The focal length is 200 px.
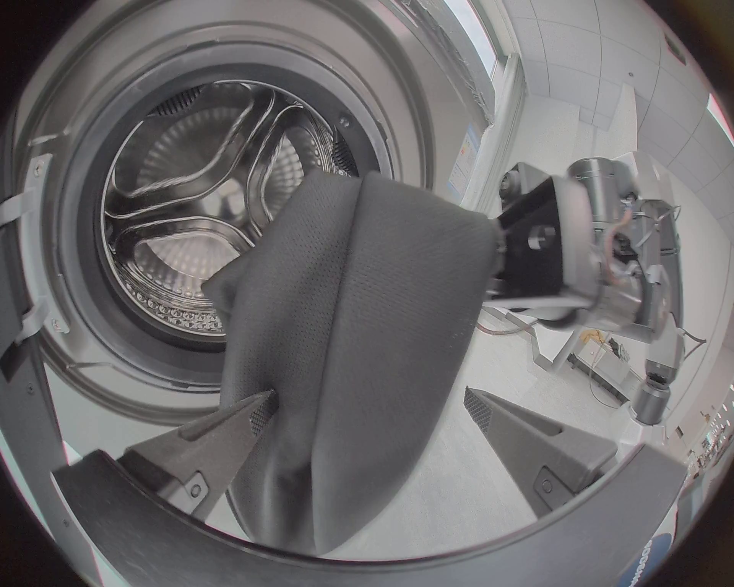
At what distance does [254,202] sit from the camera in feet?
1.15

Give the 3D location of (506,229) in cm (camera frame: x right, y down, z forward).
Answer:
(7.4, -3.3, 8.8)

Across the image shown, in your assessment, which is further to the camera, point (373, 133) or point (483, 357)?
point (483, 357)

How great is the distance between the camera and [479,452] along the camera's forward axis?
1.626 feet

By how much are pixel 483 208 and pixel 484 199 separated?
9.1 cm

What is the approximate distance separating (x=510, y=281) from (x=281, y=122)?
1.591 feet

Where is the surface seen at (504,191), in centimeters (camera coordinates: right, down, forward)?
(9.1, -6.7, 10.6)

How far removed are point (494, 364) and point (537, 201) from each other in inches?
52.97

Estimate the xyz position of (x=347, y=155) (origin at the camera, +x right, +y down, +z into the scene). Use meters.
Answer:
(-0.021, -0.153, 0.193)

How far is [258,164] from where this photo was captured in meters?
0.32

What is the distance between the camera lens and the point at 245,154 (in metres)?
0.29

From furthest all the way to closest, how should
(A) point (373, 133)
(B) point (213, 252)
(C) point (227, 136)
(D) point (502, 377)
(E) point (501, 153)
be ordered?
(E) point (501, 153) > (D) point (502, 377) > (B) point (213, 252) > (C) point (227, 136) > (A) point (373, 133)

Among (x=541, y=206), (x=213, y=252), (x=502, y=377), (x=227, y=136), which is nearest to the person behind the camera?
(x=541, y=206)

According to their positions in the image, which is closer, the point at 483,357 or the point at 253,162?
the point at 253,162

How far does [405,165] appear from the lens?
0.676 feet

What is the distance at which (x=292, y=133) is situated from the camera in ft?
1.12

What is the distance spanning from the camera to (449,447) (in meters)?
0.50

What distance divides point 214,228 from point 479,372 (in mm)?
1254

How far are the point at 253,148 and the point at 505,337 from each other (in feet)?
6.93

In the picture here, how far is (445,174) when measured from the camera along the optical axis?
0.810ft

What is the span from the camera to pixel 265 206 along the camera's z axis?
37.1 cm

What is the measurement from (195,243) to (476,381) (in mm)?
1188

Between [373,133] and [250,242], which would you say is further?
[250,242]
